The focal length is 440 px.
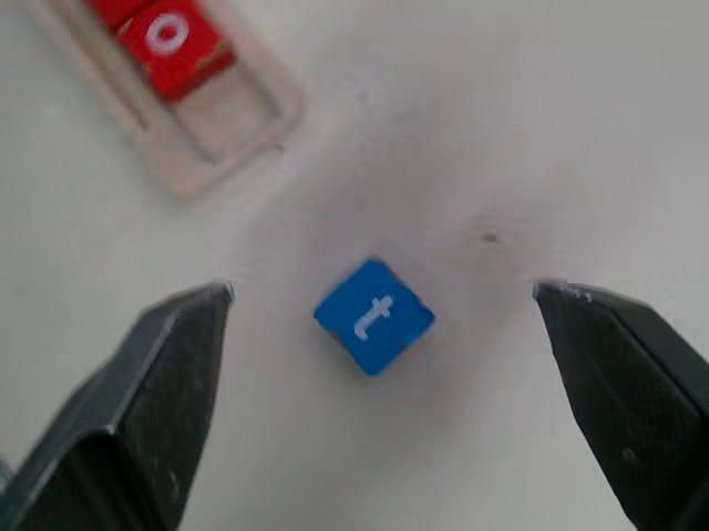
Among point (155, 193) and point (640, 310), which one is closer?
point (640, 310)

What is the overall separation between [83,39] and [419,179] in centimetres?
14.4

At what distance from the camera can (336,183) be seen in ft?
0.56

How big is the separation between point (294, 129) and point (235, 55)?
0.126ft

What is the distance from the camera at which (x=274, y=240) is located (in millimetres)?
168

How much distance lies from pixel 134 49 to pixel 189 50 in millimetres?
21

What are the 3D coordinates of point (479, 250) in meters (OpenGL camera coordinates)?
(0.049, 0.006, -0.165)

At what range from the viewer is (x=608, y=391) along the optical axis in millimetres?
75

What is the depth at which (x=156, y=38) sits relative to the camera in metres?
0.17

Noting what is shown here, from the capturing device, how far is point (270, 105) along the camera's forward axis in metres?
0.17

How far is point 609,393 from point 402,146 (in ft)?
0.40

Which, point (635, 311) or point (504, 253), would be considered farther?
point (504, 253)

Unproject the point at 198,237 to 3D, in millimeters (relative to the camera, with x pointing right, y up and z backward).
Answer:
(-57, 11, -168)

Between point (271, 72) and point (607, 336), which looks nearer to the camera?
point (607, 336)

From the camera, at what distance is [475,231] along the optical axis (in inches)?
6.54

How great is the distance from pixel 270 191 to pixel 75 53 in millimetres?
95

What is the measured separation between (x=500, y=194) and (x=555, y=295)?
0.08 meters

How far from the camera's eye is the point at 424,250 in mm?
166

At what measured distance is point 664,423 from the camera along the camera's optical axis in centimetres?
6.2

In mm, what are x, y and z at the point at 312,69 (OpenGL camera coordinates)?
(-14, 79, -175)

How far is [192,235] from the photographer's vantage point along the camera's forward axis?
16.8cm
